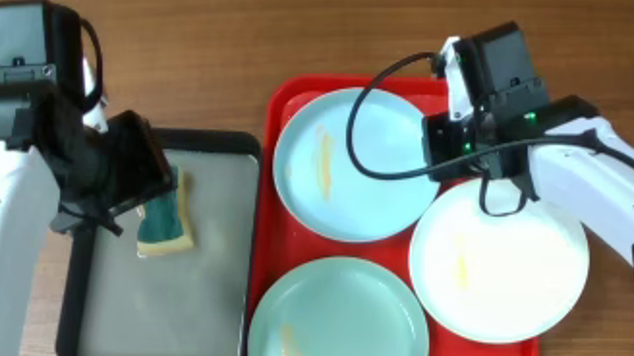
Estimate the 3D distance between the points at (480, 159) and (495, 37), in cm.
12.8
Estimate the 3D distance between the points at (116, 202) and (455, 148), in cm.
32.9
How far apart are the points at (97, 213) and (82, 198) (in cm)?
4.4
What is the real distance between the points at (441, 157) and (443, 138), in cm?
1.9
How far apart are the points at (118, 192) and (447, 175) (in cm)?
31.9
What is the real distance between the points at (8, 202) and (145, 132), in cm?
22.9
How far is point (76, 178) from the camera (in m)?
0.625
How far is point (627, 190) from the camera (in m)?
0.583
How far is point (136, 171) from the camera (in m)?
0.707
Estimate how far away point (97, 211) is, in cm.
70.9
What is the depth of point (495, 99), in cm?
74.1
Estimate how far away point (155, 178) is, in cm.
70.6
